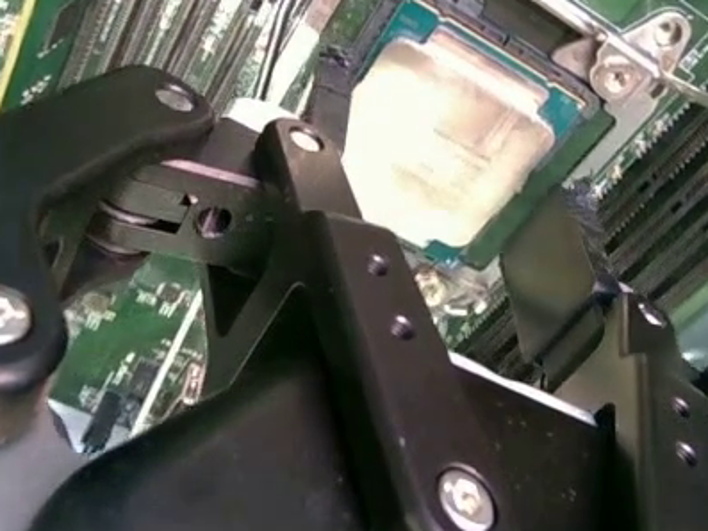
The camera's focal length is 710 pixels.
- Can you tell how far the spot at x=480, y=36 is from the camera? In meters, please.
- 0.140 meters
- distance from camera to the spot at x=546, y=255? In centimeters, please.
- 13.7 centimeters
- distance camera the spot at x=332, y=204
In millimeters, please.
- 98 millimeters
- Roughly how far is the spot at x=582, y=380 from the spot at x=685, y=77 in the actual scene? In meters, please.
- 0.077 meters
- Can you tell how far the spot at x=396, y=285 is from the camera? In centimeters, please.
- 8.3 centimeters
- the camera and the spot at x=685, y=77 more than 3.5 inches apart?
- yes
